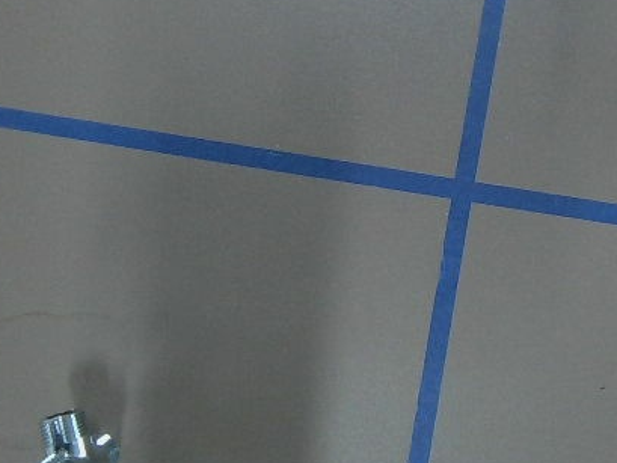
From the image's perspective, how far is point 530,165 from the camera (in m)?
0.330

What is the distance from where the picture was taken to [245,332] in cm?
34.7

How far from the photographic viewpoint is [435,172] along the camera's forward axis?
1.099 feet

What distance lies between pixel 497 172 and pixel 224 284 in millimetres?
144

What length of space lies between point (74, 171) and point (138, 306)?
0.074m

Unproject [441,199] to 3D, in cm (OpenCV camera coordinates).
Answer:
(6.5, -1.5, 33.5)

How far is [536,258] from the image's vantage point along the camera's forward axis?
1.085 feet

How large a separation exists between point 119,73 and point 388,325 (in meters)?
0.182

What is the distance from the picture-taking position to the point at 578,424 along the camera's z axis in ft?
1.084

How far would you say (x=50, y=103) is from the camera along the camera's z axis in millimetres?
355

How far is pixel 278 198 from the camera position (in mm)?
344

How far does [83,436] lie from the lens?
0.326 meters

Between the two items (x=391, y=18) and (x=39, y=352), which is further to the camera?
(x=39, y=352)

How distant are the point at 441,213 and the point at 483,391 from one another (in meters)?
0.089

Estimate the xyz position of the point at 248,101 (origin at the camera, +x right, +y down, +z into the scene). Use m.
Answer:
(-0.029, -0.064, 0.344)

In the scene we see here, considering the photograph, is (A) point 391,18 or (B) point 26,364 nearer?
(A) point 391,18

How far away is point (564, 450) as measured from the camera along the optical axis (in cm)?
33.1

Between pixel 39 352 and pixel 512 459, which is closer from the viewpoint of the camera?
pixel 512 459

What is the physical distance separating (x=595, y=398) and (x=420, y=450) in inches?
3.48

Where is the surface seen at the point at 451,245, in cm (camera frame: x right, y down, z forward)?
(7.0, 0.7, 33.5)

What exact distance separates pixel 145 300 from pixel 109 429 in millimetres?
66
